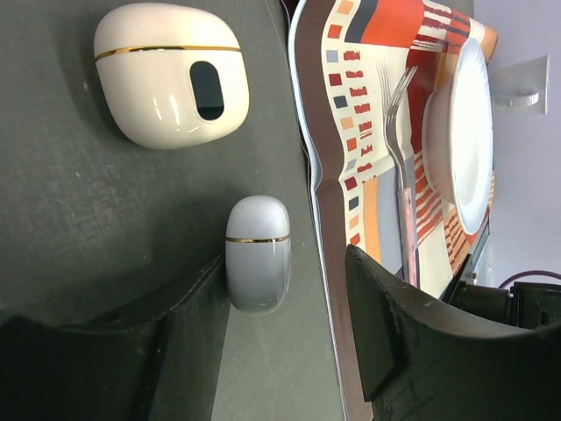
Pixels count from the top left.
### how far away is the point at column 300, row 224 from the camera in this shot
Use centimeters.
19.7 centimeters.

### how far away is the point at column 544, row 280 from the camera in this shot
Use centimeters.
67.1 centimeters.

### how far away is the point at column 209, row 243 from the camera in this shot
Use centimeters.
14.7 centimeters.

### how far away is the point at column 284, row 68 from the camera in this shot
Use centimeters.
18.1 centimeters.

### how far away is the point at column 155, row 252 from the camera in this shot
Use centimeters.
12.7 centimeters.

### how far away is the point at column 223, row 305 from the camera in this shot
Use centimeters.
13.4 centimeters.

